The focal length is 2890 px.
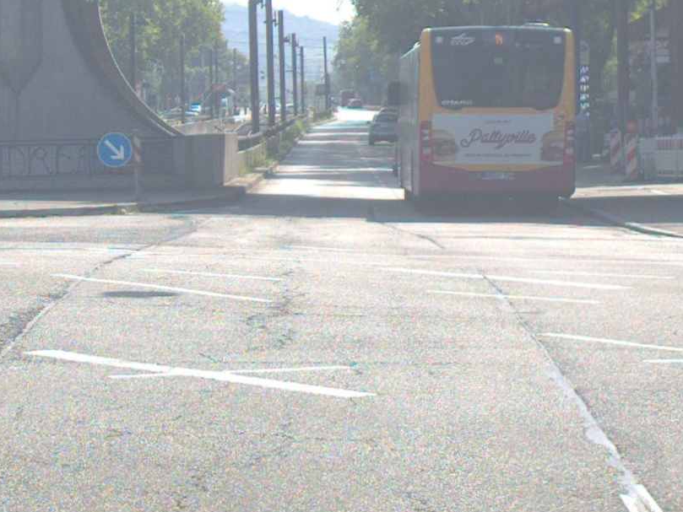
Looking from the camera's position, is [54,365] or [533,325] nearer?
[54,365]

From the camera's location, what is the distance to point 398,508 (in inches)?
433

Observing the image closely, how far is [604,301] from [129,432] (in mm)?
8395

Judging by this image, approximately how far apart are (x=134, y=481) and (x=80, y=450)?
865 millimetres

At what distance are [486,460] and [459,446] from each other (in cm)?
17

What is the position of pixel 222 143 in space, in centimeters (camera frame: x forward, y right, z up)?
(5706, -235, 220)

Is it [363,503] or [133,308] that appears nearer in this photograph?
[363,503]

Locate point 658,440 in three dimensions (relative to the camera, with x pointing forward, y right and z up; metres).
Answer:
(13.13, 1.42, -0.82)

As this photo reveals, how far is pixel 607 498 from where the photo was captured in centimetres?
1126

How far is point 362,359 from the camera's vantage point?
16349 mm

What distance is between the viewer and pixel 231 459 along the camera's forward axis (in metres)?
12.4

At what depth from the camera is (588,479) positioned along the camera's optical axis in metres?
11.8

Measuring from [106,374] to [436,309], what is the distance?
16.3 feet

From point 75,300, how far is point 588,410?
23.1 feet

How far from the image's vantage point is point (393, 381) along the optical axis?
15.4 m

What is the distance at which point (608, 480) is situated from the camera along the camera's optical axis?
11847 mm

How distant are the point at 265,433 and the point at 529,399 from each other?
1.82 metres

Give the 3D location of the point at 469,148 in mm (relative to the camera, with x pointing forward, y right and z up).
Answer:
(46225, 2044, 1714)

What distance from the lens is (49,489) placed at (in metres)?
11.4

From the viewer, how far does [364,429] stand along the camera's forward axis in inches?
526

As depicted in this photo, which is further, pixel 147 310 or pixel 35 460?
pixel 147 310

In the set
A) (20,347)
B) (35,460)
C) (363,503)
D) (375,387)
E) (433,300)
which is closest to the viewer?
(363,503)

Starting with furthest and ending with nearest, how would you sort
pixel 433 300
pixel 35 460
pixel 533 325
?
pixel 433 300
pixel 533 325
pixel 35 460
